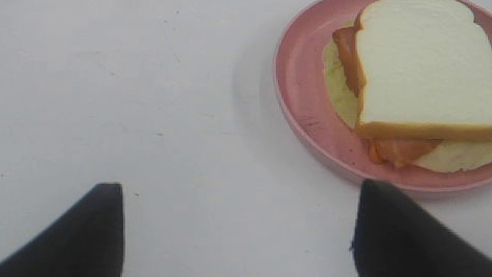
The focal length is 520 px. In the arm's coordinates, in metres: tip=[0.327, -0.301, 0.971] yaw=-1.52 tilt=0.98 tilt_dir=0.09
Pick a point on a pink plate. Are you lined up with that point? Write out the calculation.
Pink plate: at (307, 98)
Spot straight below the gripper: below the image
Gap right in the image ≈ 0.051 m
Gap up in the image ≈ 0.194 m
Image right, in the arm's axes = (cos(yaw), sin(yaw)) = (cos(-1.52), sin(-1.52)) = (0.051, -0.999)
Image up, in the arm's axes = (-sin(yaw), cos(yaw)) = (0.999, 0.051)
Move = gap right × image right + gap up × image up = 0.051 × (0.051, -0.999) + 0.194 × (0.999, 0.051) = (0.196, -0.041) m
New position = tip + move = (0.327, -0.301) + (0.196, -0.041) = (0.523, -0.342) m
Distance to move = √(0.196² + (-0.041)²) = 0.200 m
Lined up (within 0.02 m)? 0.200 ≥ 0.02, so no
